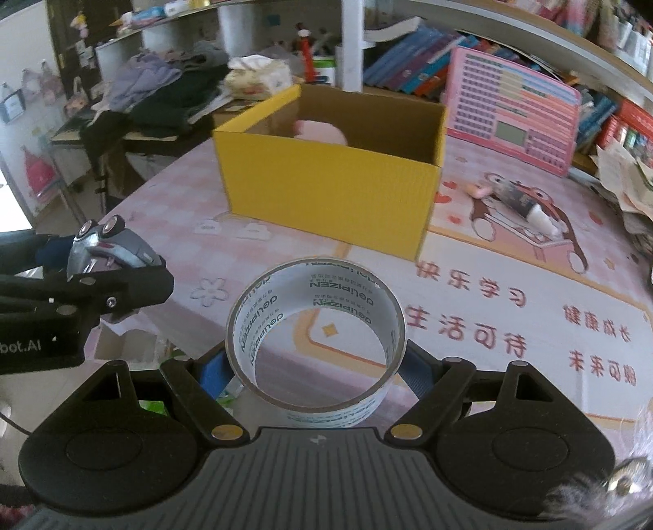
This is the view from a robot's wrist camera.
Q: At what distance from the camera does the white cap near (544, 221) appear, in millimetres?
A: It's roughly 347 millimetres from the lens.
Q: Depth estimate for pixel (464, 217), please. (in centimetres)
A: Maybe 37.6 centimetres.
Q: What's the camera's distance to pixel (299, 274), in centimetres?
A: I'd estimate 14.5 centimetres.
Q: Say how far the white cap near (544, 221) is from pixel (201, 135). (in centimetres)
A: Around 64.1 centimetres.
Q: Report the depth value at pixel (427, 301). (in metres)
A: Roughly 0.288 metres from the viewpoint.
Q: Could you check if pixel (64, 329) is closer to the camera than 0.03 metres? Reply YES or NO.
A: NO
